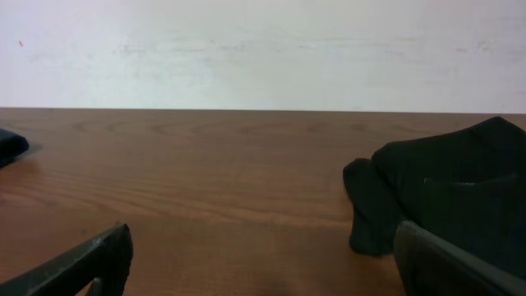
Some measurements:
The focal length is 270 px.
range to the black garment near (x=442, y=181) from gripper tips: 29.5 cm.
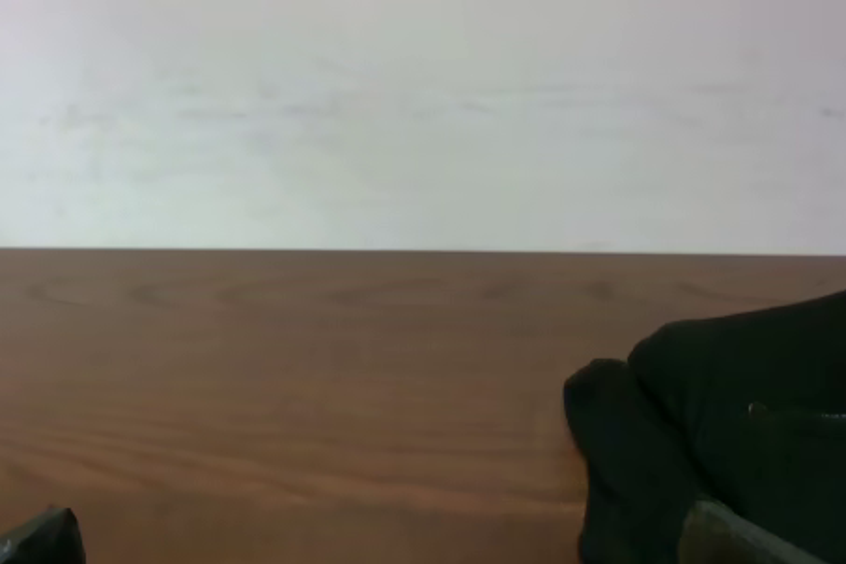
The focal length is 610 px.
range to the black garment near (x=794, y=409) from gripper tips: 29.8 cm.
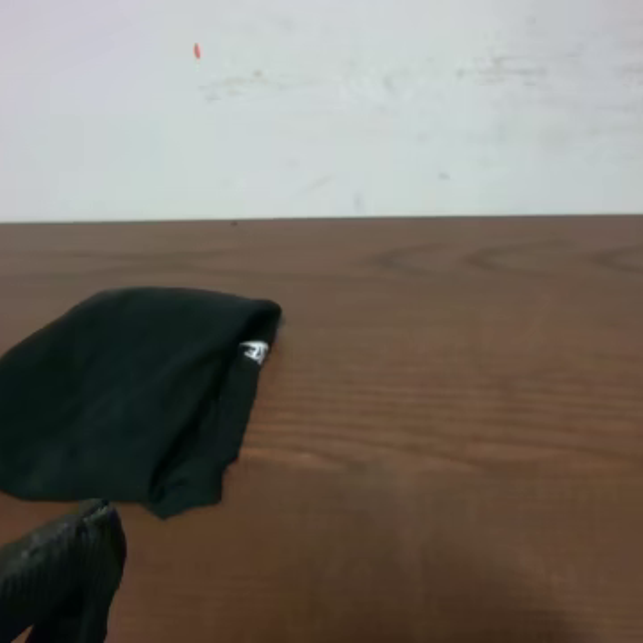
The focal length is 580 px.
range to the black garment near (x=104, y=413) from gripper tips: 27.7 cm.
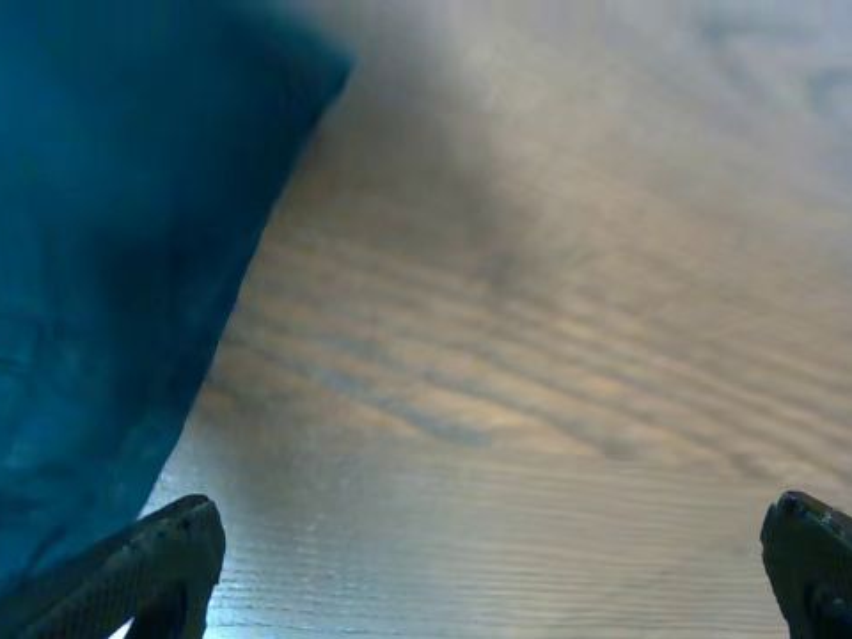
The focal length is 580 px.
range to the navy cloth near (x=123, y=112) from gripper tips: 15.9 cm.
